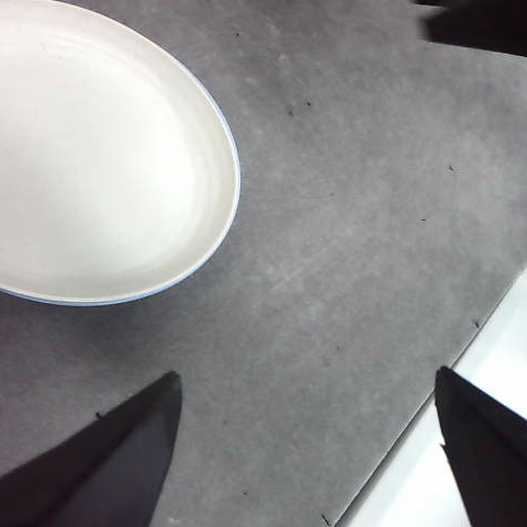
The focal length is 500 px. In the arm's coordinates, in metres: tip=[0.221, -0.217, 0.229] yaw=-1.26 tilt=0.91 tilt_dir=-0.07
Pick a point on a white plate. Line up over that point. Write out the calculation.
White plate: pixel (96, 159)
Where the gripper would land: (160, 458)
Offset right in the picture: about -0.067 m
Offset up in the picture: about 0.173 m
Picture right, in the arm's axes = (cos(yaw), sin(yaw)) = (cos(-1.26), sin(-1.26)) = (0.306, -0.952)
Picture up, in the arm's axes = (-sin(yaw), cos(yaw)) = (0.952, 0.306)
Move = offset right * picture right + offset up * picture up = -0.067 * (0.306, -0.952) + 0.173 * (0.952, 0.306) = (0.144, 0.117) m
Target = tip + move = (0.221, -0.217) + (0.144, 0.117) = (0.365, -0.100) m
Distance to move = sqrt(0.144^2 + 0.117^2) = 0.186 m
Lined up before moving (within 0.02 m)? 0.186 >= 0.02, so no
